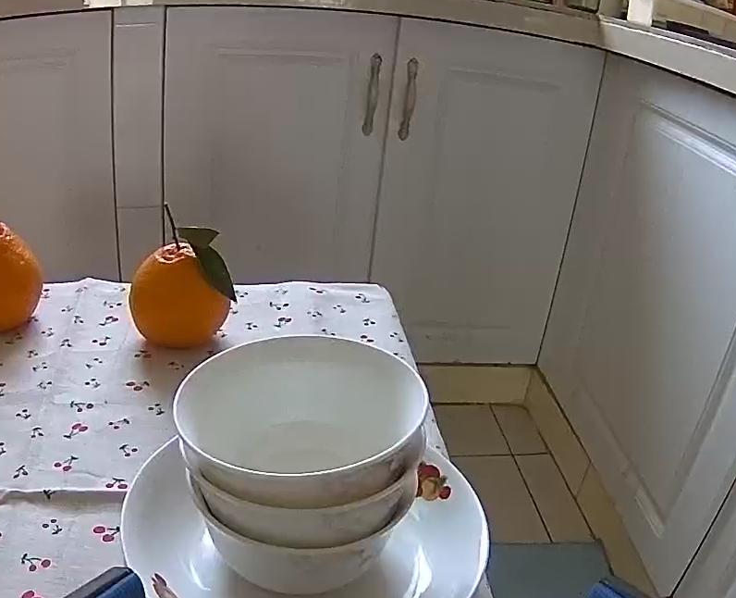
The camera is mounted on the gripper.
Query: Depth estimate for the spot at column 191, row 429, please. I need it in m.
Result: 0.290 m
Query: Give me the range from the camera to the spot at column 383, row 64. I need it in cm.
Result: 112.6 cm
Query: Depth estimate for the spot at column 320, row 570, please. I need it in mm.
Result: 281 mm
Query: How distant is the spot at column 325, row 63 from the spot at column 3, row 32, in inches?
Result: 21.8 in
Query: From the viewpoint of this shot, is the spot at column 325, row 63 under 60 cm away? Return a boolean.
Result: false
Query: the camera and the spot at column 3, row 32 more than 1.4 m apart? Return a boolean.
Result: false
